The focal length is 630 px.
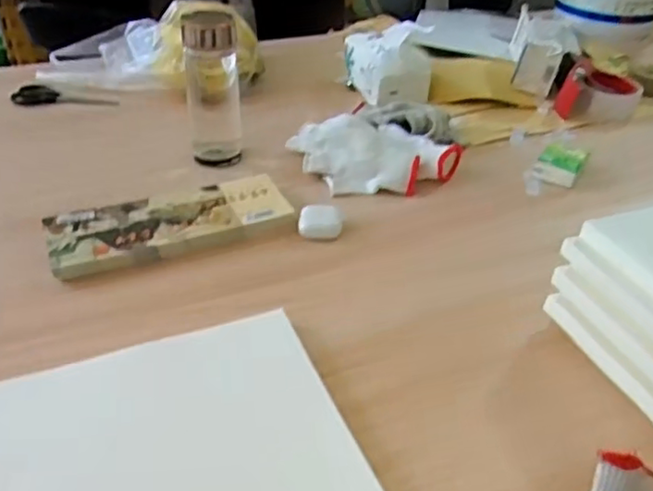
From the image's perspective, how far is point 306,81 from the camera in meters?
1.080

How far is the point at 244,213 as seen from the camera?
2.300 feet

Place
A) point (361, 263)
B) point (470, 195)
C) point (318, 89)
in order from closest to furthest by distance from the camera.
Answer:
point (361, 263), point (470, 195), point (318, 89)

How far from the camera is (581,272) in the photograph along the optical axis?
0.543 m

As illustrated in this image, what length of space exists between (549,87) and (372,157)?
39.3 cm

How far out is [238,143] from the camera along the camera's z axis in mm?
856

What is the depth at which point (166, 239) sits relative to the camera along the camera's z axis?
0.662 metres

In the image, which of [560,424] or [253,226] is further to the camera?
[253,226]

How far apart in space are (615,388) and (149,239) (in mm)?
467

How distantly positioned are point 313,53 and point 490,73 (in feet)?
1.066

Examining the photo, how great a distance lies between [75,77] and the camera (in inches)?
40.16

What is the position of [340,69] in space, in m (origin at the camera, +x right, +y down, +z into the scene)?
(0.025, -0.307, 1.101)

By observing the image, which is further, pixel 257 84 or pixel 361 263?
pixel 257 84

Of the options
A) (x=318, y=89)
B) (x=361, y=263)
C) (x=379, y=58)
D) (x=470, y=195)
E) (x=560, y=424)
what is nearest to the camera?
(x=560, y=424)

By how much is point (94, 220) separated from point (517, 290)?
1.484 feet

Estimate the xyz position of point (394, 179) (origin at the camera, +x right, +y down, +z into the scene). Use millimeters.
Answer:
(85, -82, 781)

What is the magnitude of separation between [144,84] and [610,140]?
75.6 cm

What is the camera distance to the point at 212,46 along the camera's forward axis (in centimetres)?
75.1

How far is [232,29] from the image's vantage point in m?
0.753

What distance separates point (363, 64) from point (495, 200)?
34.1 centimetres

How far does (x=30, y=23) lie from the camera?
1.872 metres

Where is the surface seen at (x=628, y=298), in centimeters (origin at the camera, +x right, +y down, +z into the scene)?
(24.3, 4.3, 50.5)

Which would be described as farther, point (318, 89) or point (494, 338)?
point (318, 89)
